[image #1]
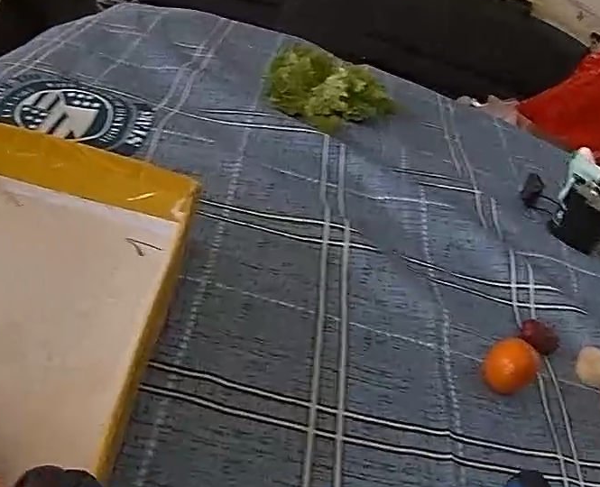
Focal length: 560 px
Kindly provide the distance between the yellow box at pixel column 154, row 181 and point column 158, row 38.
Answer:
361 millimetres.
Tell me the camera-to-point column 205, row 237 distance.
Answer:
351 millimetres.
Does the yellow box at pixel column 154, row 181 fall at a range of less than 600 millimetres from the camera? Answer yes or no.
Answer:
Yes.
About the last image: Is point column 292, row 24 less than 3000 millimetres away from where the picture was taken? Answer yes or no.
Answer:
Yes.
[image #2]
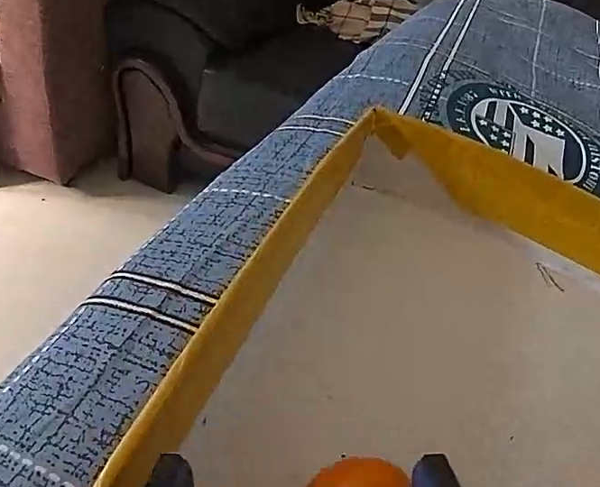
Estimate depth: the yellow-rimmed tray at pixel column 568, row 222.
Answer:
240 millimetres.
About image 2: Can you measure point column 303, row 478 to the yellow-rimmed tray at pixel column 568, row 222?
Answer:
171 millimetres.
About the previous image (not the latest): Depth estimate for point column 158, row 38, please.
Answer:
611 millimetres.
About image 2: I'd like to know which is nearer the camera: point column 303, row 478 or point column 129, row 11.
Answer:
Point column 303, row 478.
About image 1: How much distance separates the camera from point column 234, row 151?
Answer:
443 millimetres.
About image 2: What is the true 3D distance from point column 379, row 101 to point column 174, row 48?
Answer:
936 millimetres.
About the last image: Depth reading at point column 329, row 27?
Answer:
1304 millimetres.
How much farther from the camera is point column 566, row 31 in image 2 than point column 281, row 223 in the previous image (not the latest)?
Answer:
126 millimetres.
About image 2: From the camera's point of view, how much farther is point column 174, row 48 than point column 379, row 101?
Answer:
809 millimetres.
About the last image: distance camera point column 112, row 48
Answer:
1214 millimetres.
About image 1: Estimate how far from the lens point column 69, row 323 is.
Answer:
258 millimetres.
